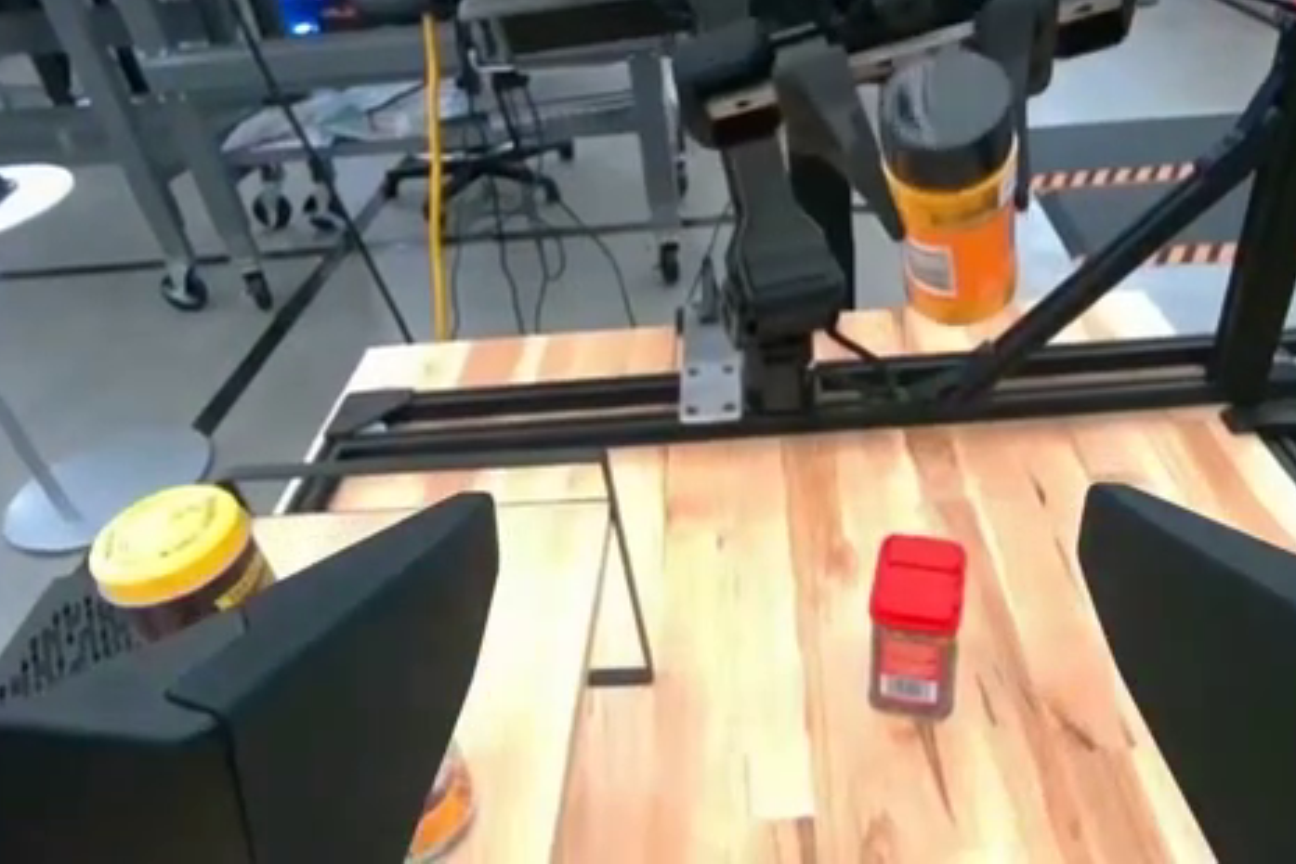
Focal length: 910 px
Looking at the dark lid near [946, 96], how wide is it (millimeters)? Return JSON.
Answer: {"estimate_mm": 41}
